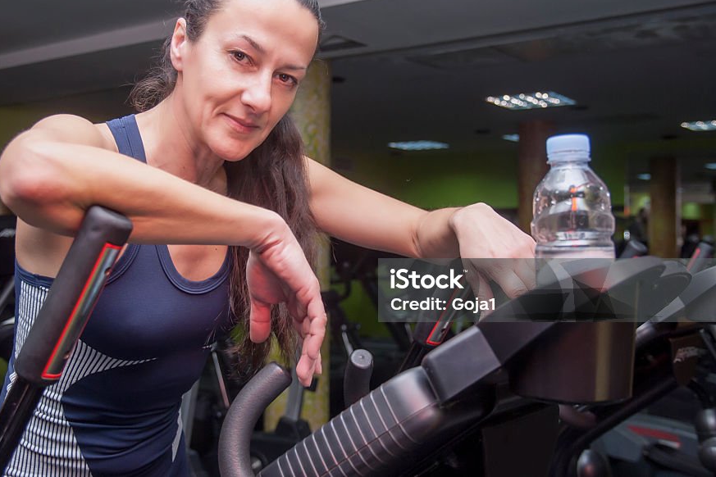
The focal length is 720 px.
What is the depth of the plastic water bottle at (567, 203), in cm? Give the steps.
Opposite edges: (573, 134), (573, 258)
Actual size ≈ 15.5 cm
Apparent size = 258 − 134 = 124 px
Distance from the camera = focal length × actual size / apparent size = 720 × 15.5 / 124 = 90.0 cm
